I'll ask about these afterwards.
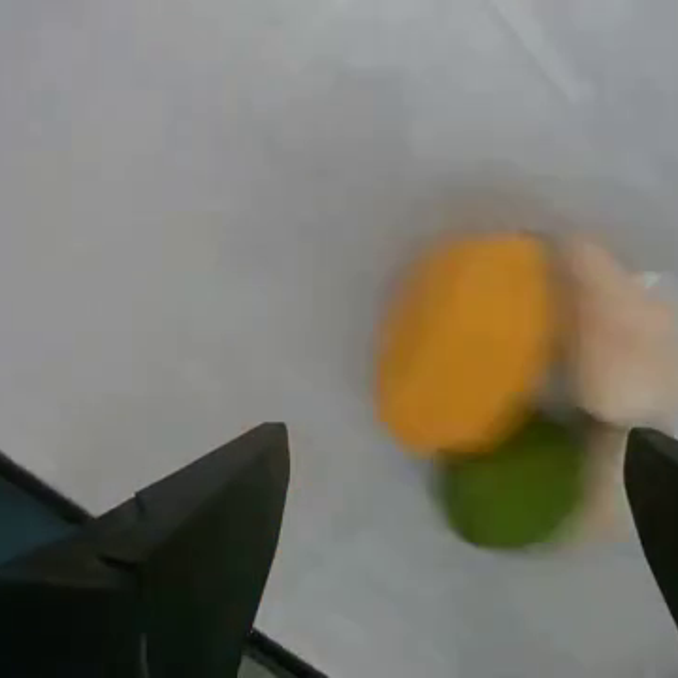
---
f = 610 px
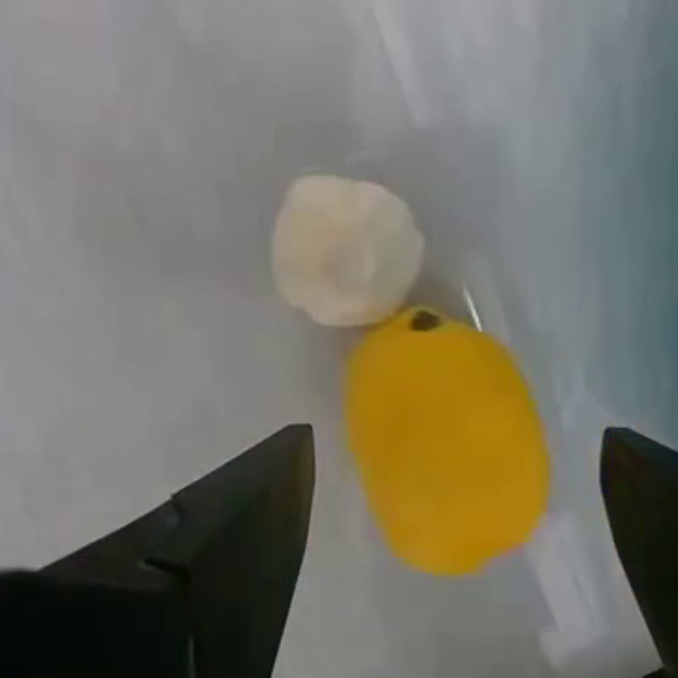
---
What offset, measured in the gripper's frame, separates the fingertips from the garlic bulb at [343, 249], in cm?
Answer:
left 2.3, up 3.0, forward 2.6
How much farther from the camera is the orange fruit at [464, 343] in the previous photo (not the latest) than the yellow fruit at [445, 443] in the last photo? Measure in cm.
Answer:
4.8
